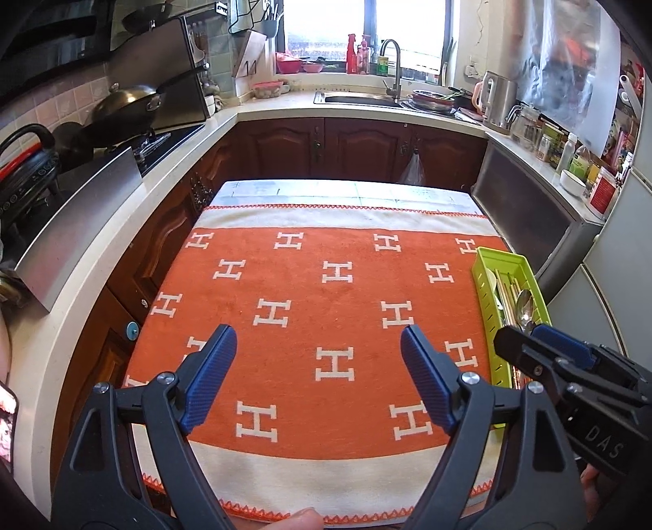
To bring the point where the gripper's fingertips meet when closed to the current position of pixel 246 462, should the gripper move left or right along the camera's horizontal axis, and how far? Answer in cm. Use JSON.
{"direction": "left", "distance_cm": 7.9}

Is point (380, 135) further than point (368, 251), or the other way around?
point (380, 135)

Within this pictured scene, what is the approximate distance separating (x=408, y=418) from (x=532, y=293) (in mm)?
305

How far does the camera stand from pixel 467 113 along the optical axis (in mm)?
1043

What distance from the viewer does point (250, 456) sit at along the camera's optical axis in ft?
0.657

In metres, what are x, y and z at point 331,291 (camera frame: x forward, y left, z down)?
(0.368, -0.018, 0.052)

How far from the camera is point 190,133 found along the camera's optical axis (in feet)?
2.147

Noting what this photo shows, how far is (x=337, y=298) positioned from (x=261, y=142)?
2.757 ft

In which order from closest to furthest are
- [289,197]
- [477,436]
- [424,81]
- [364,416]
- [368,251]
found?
[477,436] → [364,416] → [368,251] → [289,197] → [424,81]

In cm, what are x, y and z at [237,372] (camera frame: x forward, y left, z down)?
(27.4, 10.1, 14.4)

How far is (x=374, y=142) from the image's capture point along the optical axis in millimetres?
954

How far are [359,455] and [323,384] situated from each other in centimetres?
9.8

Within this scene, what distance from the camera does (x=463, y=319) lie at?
32.7 centimetres

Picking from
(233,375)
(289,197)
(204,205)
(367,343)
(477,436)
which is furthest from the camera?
(204,205)

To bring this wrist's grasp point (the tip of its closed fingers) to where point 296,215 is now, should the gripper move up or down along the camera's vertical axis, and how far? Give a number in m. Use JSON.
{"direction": "up", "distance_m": 0.116}

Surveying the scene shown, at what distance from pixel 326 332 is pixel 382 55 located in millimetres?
1539

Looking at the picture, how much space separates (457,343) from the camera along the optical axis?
299 millimetres

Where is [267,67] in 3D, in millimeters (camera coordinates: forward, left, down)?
(1062, 286, -1032)

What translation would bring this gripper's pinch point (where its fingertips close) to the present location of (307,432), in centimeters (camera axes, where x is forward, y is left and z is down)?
(9.5, 1.2, 15.9)

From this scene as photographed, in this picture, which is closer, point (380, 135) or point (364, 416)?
point (364, 416)

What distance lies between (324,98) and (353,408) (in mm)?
1261

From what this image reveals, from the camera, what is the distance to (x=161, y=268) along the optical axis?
493mm

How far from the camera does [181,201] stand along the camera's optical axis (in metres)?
0.563

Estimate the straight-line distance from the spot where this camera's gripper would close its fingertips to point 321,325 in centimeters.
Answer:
20.5

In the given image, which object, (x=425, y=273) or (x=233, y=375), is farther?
(x=425, y=273)

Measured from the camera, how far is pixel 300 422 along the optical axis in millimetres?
234

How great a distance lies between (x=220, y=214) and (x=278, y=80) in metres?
1.131
